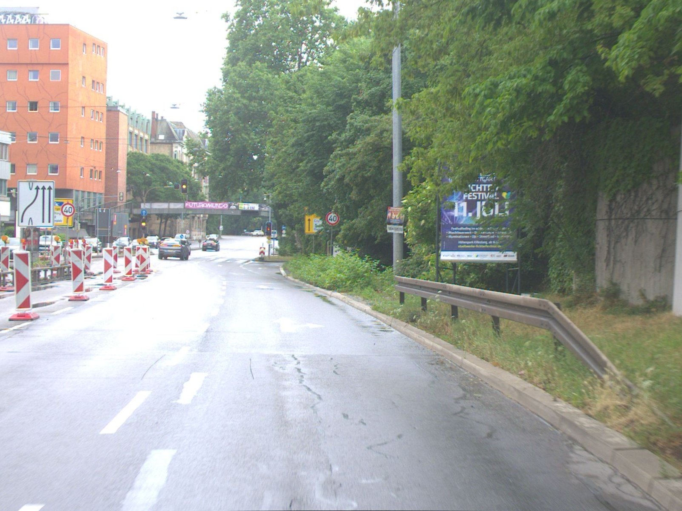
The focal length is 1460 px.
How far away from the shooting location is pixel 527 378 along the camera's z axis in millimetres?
15015

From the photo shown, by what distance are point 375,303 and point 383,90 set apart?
23739 mm

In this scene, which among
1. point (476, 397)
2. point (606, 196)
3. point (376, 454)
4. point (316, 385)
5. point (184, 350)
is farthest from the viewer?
point (606, 196)

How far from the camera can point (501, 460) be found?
1005cm

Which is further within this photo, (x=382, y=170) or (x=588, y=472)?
(x=382, y=170)

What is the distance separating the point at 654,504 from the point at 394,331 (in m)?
16.2

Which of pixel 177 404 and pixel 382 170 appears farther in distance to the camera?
pixel 382 170

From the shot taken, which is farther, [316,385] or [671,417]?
[316,385]

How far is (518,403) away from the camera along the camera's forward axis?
1357 cm

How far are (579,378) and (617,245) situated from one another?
951 cm

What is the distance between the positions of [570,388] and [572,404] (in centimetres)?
61

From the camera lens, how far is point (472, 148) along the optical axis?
77.1 feet

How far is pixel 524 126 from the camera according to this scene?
1950 cm

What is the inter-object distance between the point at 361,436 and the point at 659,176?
11.4 meters

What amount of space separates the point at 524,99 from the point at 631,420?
8.02m

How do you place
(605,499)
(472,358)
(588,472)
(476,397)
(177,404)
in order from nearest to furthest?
(605,499) → (588,472) → (177,404) → (476,397) → (472,358)

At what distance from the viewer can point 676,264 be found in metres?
21.0

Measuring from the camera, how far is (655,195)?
70.2ft

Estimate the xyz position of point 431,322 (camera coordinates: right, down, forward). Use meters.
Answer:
(1.53, 1.12, 24.64)

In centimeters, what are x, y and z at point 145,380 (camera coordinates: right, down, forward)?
(-205, 130, 1534)

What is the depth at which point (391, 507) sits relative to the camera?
8334 millimetres

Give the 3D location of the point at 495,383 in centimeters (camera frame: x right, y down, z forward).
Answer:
(166, 136, 1563)

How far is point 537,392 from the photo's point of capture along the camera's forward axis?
13448 millimetres
